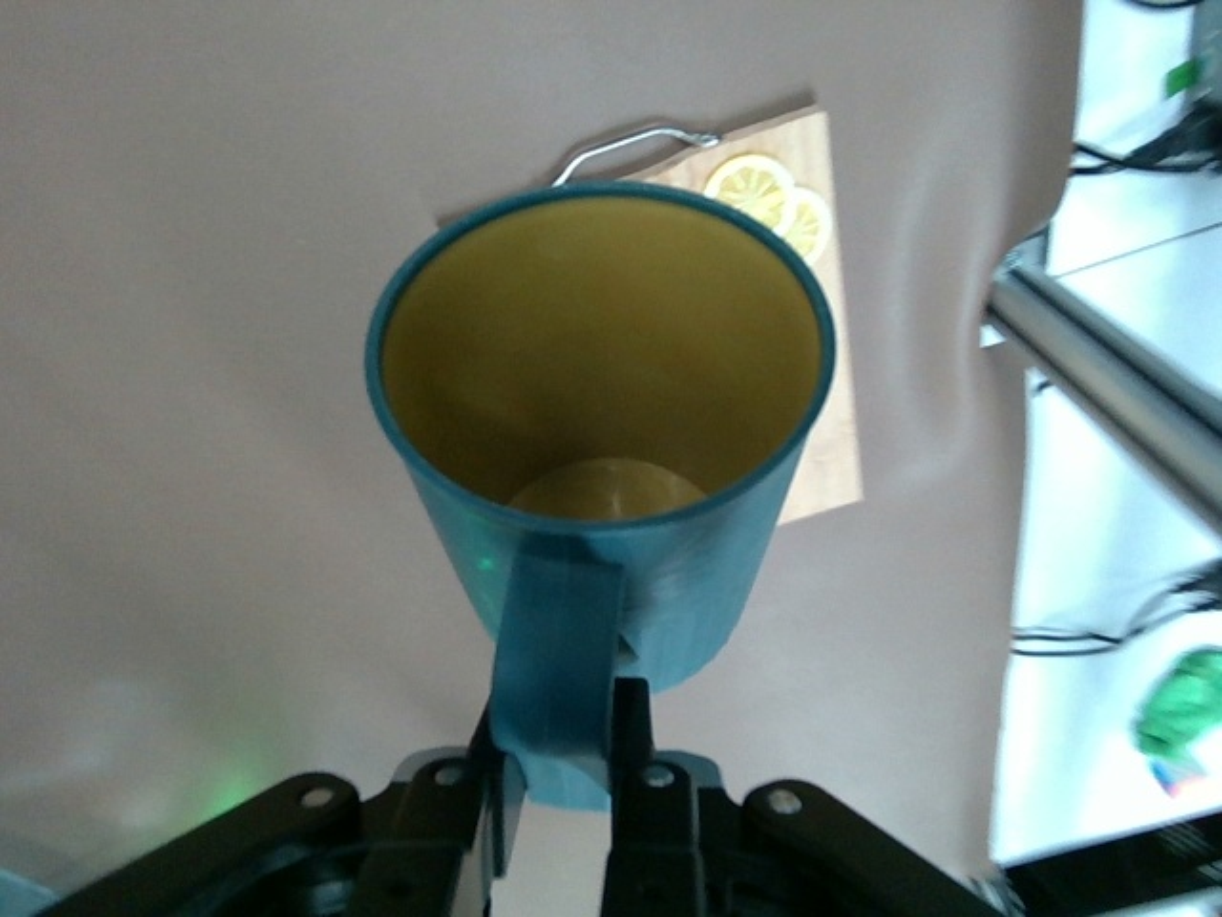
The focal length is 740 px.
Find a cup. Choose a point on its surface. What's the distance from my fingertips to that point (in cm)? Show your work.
Where the fingertips would meet: pixel (570, 746), depth ≈ 16.4 cm
Cup: pixel (600, 358), depth ≈ 18.5 cm
Forward = object depth - fingertip depth = 18.5 - 16.4 = 2.1 cm
Right of the fingertips ≈ 0.6 cm
Down from the fingertips ≈ -8.9 cm
Distance = √(forward² + right² + down²) = √(2.1² + 0.6² + (-8.9)²) = 9.2 cm
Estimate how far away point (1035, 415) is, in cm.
62.9
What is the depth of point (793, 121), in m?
0.430
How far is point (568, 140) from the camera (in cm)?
43.4
